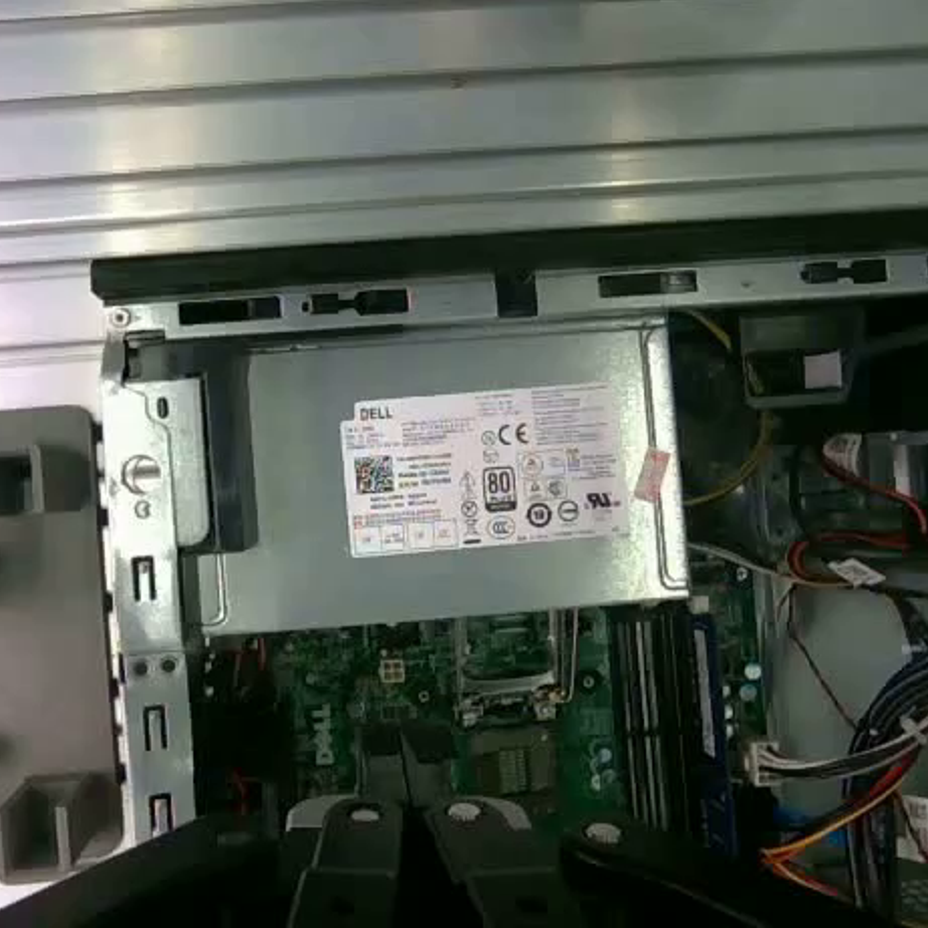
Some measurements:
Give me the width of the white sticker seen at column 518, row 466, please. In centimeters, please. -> 4.1 cm
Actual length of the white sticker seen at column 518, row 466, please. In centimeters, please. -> 7.6 cm
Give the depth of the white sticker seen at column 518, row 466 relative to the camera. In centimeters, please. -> 22.1 cm
